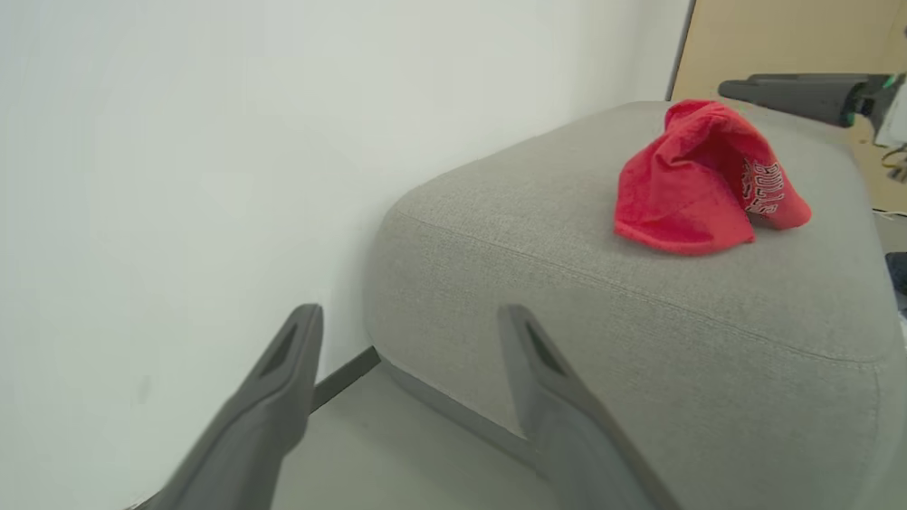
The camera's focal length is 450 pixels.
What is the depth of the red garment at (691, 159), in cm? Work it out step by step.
Physical size ≈ 14.2 cm
Edge pixels: (674, 105), (722, 250)
Size in pixels = √((722 - 674)² + (250 - 105)²) = 153 px
Depth = focal length × physical size / size in pixels = 450 × 14.2 / 153 = 41.8 cm
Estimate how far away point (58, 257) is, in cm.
36.6
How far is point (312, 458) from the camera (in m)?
0.615
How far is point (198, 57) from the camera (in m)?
0.398
